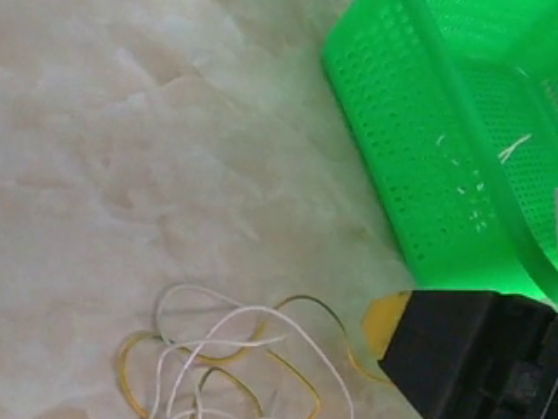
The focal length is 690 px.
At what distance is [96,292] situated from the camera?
10.79 inches

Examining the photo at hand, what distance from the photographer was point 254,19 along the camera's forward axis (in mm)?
418

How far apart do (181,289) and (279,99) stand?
0.15 m

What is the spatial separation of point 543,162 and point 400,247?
258 millimetres

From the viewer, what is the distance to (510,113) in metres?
0.60

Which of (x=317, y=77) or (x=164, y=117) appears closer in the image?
(x=164, y=117)

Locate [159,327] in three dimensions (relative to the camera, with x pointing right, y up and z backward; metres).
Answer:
(-0.050, -0.049, -0.286)

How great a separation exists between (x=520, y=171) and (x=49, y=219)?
41.3 cm

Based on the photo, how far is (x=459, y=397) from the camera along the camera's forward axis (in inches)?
10.62

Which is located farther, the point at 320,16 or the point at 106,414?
the point at 320,16

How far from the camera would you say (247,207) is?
1.143 ft

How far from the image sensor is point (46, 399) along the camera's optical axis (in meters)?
0.24

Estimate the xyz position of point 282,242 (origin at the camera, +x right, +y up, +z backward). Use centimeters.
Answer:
(0.2, -1.7, -35.4)

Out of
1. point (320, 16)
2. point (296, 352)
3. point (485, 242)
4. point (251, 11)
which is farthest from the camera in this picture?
point (320, 16)

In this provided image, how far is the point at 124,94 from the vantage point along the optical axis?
0.33 metres

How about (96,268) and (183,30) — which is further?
(183,30)

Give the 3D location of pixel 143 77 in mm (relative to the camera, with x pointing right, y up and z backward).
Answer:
(-66, 64, -340)

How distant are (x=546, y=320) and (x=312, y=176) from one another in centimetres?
16.7

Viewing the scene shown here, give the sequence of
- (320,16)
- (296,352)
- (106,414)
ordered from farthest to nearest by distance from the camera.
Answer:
(320,16) → (296,352) → (106,414)

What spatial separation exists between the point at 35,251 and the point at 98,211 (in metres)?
0.03

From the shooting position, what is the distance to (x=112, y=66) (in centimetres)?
33.0

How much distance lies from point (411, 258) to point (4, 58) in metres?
0.24

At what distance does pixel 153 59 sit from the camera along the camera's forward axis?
0.35m
